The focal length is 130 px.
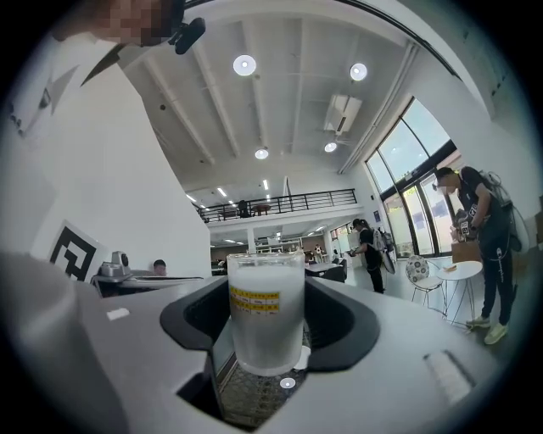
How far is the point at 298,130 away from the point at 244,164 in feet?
9.299

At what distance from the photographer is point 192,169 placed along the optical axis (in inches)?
225.09

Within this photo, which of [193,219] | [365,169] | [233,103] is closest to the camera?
[193,219]

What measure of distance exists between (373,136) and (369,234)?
4.156m

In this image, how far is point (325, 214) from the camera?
4.857 m

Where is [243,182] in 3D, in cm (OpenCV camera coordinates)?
(-120.2, -156.0, 573.9)

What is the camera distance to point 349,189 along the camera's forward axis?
531.1 cm

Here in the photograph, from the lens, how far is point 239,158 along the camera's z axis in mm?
5766

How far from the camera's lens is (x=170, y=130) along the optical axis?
3668mm

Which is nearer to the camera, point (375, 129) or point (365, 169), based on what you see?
point (375, 129)

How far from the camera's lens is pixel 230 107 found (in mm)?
3491

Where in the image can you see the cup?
(265, 319)

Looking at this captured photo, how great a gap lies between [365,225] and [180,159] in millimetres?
7320

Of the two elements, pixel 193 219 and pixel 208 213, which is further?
pixel 208 213

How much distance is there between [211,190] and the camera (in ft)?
21.625

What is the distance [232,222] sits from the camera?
4.830 m

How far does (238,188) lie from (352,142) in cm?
602.8

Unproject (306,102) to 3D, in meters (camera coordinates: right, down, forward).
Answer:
(1.251, -3.877, 3.372)
